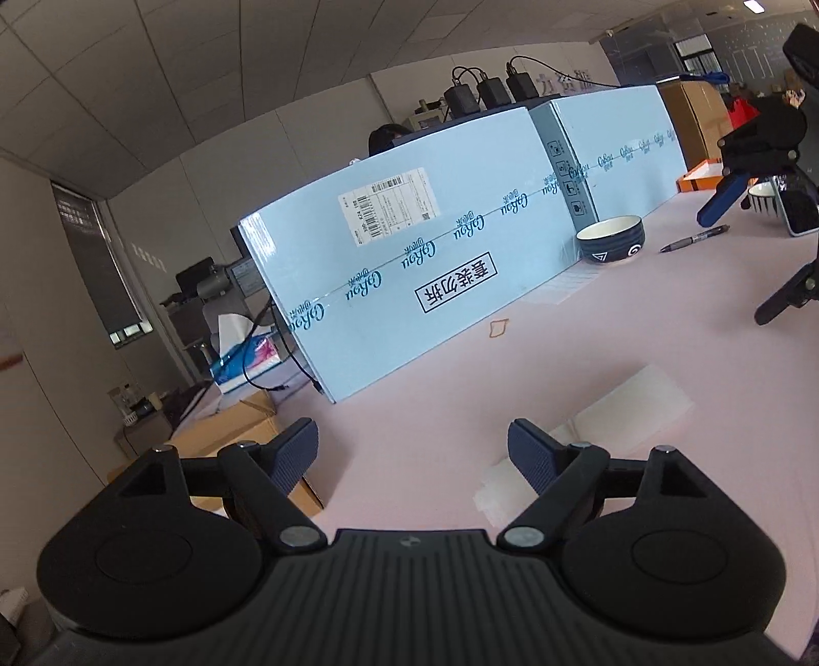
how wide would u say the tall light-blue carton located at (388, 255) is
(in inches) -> Around 11 inches across.
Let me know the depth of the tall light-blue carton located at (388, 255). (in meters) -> Approximately 0.51 meters.
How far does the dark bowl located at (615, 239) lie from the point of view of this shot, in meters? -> 0.49 meters, roughly.
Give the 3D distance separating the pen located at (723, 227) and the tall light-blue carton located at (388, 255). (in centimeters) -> Straight line: 52 centimeters.
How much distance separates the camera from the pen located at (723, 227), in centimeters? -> The pen located at (723, 227) sits about 43 centimeters away.
